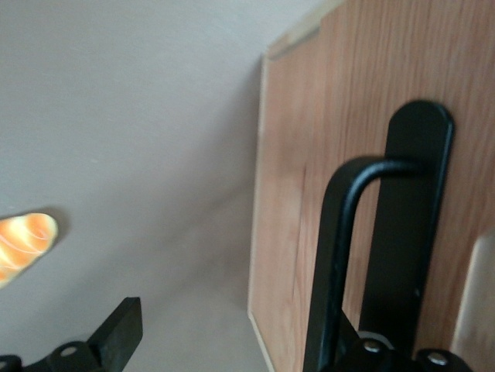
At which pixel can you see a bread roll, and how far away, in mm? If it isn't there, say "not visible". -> <24, 245>, 298 millimetres
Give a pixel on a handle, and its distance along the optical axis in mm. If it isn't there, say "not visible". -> <345, 232>, 103 millimetres
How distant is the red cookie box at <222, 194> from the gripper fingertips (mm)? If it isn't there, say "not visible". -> not visible
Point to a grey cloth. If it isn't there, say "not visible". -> not visible
